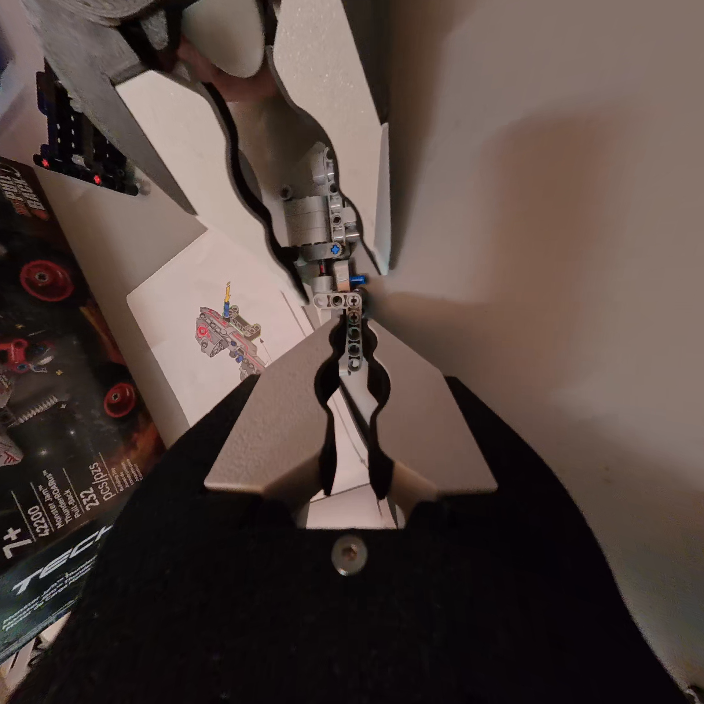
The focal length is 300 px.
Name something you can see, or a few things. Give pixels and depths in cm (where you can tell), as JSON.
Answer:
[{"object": "blue pin", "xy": [356, 279], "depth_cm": 16.5}, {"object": "sub-assembly", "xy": [323, 224], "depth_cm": 15.5}, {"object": "dark set box", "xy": [57, 400], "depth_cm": 18.8}, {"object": "light grey L-shaped beam", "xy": [352, 339]}]

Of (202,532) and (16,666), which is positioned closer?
(202,532)

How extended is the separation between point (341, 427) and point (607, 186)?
0.583ft

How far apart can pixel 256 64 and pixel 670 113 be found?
168 mm

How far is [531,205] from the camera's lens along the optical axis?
141 millimetres

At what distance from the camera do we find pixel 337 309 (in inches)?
6.07

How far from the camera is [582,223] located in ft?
0.45

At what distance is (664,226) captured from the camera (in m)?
0.13

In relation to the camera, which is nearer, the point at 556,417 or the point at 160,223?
the point at 556,417

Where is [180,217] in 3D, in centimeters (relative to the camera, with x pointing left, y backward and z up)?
(11.5, -19.9, 9.1)

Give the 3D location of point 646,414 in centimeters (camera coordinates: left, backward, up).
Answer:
(-14.0, -14.1, -3.0)

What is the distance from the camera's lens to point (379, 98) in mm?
99

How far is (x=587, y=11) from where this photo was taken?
12.4cm

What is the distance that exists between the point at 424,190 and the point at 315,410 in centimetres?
13.2

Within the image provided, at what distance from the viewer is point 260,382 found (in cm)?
9.4

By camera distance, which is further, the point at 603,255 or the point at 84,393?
the point at 84,393

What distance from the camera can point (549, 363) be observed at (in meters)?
0.15

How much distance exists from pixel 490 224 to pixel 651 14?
0.09m
